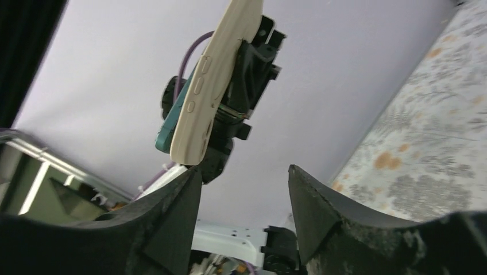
The distance separating the cream phone case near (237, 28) from the fingertips is 9.6 cm.
Measured from the fingertips, the blue-cased phone is 5.2 cm away.
